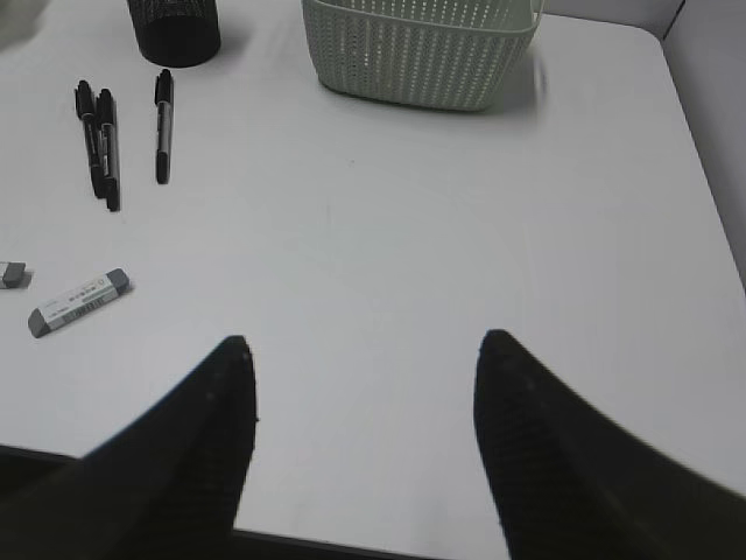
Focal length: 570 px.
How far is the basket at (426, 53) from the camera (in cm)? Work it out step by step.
True span ~ 17.7 cm
Edges: (311, 55), (521, 55)
Apparent span = 521 - 311 = 210 px
Distance from the camera = focal length * true span / apparent span = 570 * 17.7 / 210 = 48.0 cm
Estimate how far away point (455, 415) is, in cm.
34.7
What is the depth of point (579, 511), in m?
0.070
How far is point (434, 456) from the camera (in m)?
0.331
